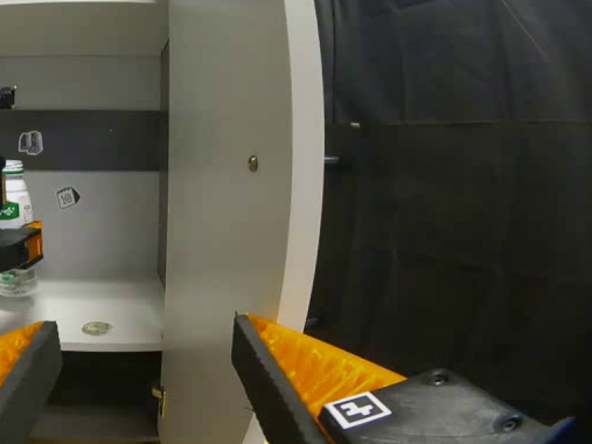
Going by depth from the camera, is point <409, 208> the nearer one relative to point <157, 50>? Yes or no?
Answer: no
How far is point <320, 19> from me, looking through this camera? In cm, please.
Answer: roughly 111 cm
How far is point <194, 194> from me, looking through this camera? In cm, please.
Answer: roughly 29 cm
